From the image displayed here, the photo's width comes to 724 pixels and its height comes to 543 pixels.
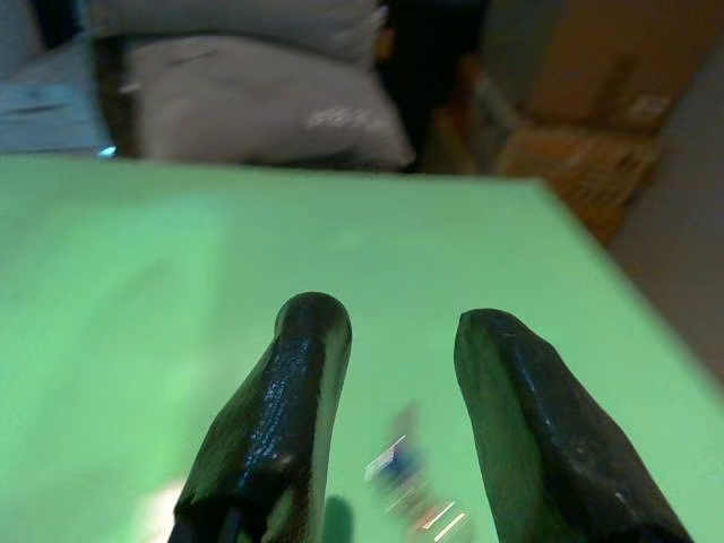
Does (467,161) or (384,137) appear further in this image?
(467,161)

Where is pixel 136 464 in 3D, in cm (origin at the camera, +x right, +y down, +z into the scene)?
(-11.7, 9.7, 23.0)

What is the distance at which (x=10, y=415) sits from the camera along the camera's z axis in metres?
0.237

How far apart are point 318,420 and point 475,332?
0.128ft

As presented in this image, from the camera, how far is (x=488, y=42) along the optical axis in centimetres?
97.7

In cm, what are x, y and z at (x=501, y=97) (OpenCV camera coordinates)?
(26.4, -34.5, 90.1)

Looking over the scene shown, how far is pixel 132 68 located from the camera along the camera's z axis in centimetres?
64.1

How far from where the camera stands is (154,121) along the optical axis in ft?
1.996

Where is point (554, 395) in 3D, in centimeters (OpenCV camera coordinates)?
(2.8, 1.8, 6.7)

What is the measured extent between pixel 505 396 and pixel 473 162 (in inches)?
37.17

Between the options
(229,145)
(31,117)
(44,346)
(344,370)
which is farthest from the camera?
(31,117)

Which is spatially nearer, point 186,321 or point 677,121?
point 186,321

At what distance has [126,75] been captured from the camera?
2.124ft

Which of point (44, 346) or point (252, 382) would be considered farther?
point (44, 346)

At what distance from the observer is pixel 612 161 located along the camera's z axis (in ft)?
2.877

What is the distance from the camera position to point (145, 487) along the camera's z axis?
8.77 inches

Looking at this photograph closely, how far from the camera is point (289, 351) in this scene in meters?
0.073

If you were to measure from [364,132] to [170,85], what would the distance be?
28.0 centimetres

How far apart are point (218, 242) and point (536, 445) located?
13.24 inches

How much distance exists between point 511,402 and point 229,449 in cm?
4.2

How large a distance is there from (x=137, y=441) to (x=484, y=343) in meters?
0.223

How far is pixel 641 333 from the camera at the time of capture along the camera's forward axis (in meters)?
0.365

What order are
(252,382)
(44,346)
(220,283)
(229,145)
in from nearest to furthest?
(252,382) < (44,346) < (220,283) < (229,145)
